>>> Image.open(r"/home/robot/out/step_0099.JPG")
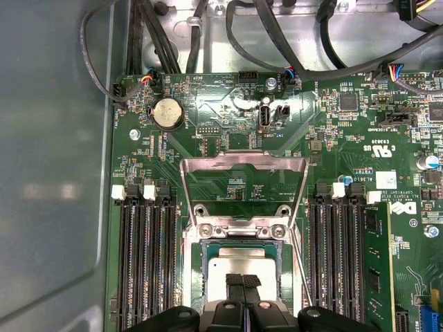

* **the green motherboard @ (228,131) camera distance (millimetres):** 188
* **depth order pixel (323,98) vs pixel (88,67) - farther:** pixel (323,98)
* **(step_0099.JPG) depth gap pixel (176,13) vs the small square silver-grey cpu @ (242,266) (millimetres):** 47
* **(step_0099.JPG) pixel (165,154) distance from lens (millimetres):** 189
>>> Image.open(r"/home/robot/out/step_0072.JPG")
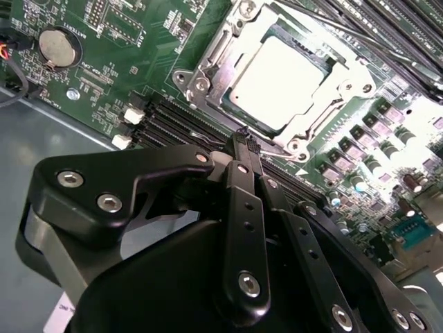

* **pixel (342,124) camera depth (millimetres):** 172
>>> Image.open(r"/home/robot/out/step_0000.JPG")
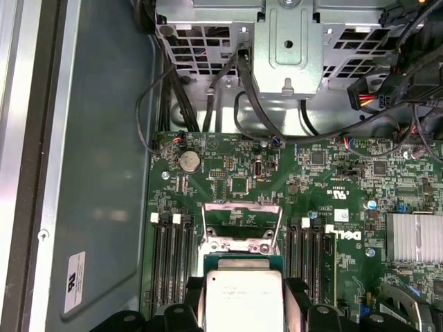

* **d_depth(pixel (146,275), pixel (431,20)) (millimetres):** 68
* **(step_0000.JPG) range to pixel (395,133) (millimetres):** 257
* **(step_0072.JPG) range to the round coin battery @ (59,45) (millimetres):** 151
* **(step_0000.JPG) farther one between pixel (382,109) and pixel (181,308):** pixel (382,109)
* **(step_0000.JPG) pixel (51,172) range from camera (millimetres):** 120
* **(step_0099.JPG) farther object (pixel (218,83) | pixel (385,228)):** pixel (218,83)
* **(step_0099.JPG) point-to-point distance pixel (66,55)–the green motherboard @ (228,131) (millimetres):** 104
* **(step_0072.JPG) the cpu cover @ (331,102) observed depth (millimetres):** 159
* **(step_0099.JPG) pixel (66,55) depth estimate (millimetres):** 143
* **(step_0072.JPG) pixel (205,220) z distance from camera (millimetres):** 91
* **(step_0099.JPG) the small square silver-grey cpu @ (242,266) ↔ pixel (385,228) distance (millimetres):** 84
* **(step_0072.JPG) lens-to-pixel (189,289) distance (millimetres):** 64
